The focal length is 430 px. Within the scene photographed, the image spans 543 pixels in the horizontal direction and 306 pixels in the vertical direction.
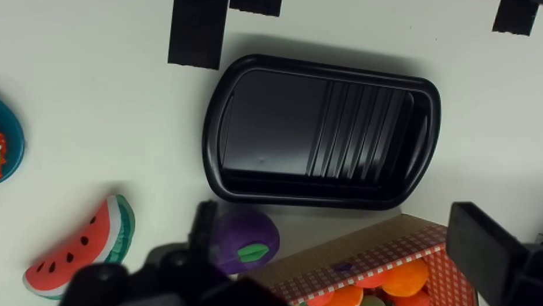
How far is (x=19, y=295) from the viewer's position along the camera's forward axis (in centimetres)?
45.4

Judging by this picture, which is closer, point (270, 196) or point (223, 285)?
point (223, 285)

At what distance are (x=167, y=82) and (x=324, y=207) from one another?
0.232 metres

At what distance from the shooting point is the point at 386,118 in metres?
0.484

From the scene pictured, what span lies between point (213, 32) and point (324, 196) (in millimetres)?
212

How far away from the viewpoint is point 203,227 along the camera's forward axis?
133 mm

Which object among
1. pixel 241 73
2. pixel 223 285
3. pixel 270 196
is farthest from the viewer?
pixel 270 196

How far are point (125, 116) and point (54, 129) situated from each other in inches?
2.77

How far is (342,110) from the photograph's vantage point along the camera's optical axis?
1.534 feet

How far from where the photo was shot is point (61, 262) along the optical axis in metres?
0.421

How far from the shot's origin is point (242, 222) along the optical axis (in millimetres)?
436

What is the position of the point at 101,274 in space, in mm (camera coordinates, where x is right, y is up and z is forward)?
(-42, -30, 103)

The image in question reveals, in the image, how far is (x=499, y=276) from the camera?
0.426ft

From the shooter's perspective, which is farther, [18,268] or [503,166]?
[503,166]

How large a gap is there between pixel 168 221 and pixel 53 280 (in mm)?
129

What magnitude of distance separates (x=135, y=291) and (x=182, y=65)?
344 millimetres

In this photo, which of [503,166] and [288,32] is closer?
[288,32]

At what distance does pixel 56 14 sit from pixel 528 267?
40.6 centimetres

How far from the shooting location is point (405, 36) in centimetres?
47.4

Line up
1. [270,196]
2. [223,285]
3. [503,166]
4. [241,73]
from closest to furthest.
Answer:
[223,285]
[241,73]
[270,196]
[503,166]

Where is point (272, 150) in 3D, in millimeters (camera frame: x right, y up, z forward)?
(1, 2, 465)

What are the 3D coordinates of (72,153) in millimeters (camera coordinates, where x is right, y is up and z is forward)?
(-203, 0, 424)

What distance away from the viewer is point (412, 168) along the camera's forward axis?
48.9cm
